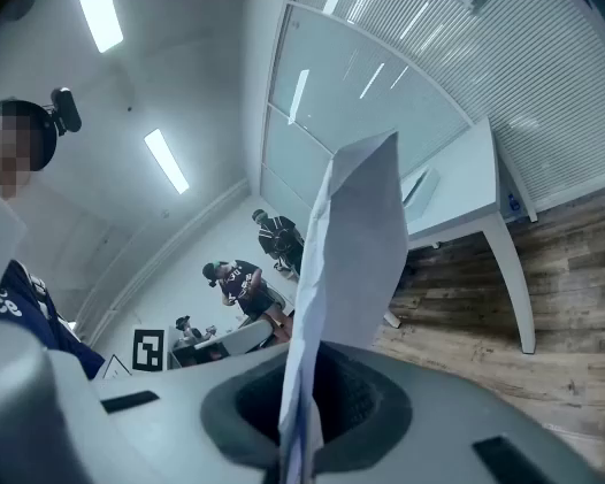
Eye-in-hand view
**Please tell me the depth of point [297, 227] as seen from the camera.**
11.8 ft

**Need depth of point [231, 198] from the camera.**
11.3 ft

**What depth does the camera see point [157, 222] at?**
8.2 ft

**How far do you reckon point [159, 236] is from point [231, 198]?**
5.2 ft

**How far does point [163, 243] lie from the point of view of this shot?**
9.6 ft

**depth from camera for point [159, 236]**
8.9 ft

**Estimate how far from the lens point [171, 251] is.**
10.0 ft

**Where along the depth axis is point [378, 336], counting from the camera?**
4.0 ft

